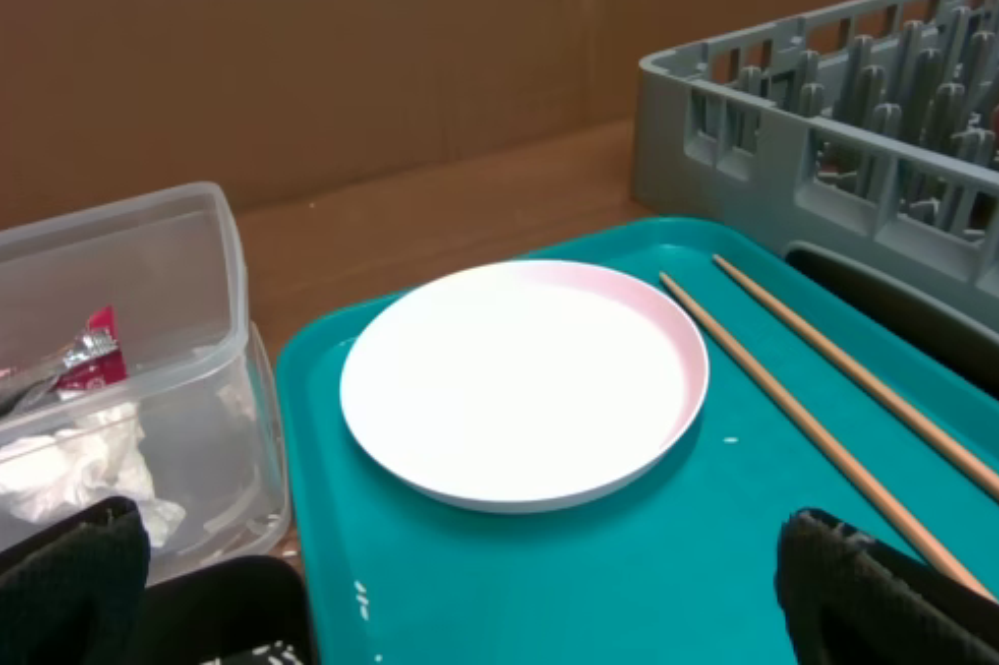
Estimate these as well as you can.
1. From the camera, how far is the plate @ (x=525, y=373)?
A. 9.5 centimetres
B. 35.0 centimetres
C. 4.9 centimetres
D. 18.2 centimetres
B.
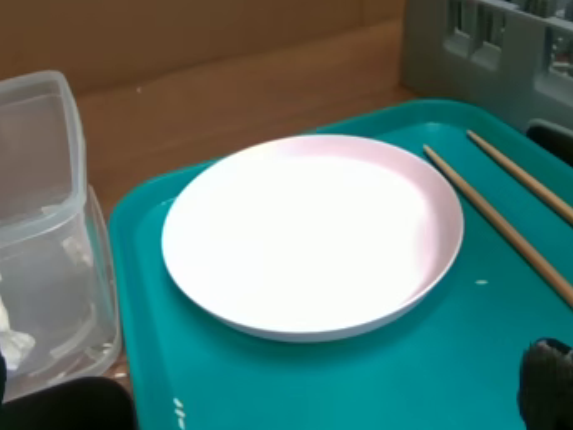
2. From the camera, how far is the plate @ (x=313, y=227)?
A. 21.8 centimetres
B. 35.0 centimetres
B.
